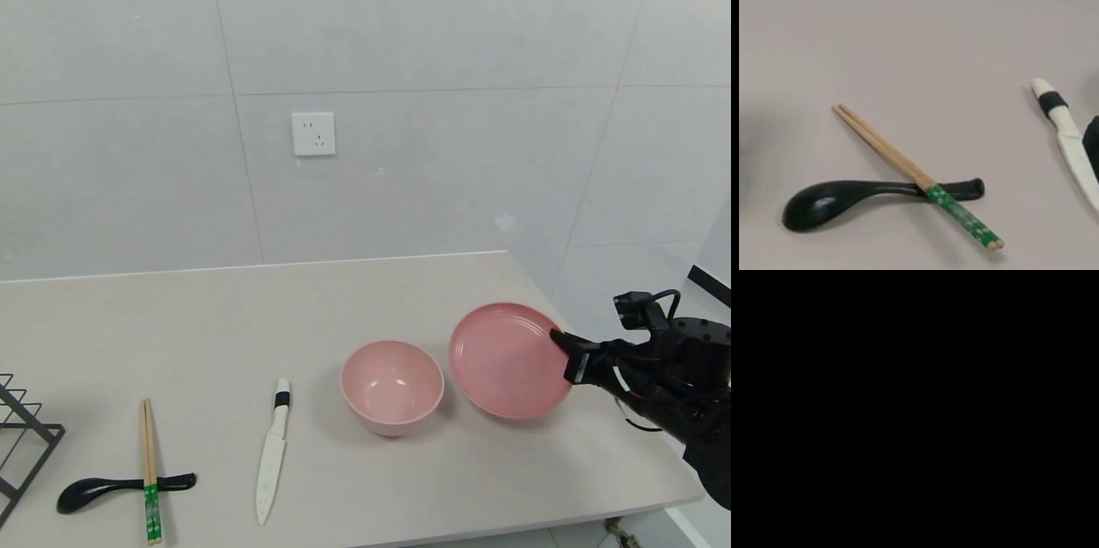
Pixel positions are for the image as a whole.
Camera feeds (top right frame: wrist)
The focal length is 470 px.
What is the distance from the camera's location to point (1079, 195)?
1.313 ft

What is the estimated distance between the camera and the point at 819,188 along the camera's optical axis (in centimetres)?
35.8

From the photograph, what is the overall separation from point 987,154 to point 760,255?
0.218 metres

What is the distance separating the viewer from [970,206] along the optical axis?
1.259ft

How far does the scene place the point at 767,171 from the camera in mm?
402

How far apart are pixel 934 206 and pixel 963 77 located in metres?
0.204

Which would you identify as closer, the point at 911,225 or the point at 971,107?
the point at 911,225

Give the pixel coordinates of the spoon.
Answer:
[853,198]

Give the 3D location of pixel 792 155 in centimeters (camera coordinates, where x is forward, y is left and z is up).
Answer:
(42.1, 11.7, -1.9)

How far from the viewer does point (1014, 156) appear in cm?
43.6

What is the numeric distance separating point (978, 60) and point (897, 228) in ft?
0.911

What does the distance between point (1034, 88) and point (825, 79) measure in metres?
0.227

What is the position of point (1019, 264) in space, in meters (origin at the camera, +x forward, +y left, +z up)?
(0.341, -0.073, -0.095)

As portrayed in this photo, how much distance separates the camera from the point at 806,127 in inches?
17.89

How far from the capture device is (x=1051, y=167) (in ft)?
1.404

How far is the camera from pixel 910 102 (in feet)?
1.620

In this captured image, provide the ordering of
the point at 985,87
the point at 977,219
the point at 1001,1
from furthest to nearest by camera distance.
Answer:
the point at 1001,1, the point at 985,87, the point at 977,219

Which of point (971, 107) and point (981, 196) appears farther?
point (971, 107)
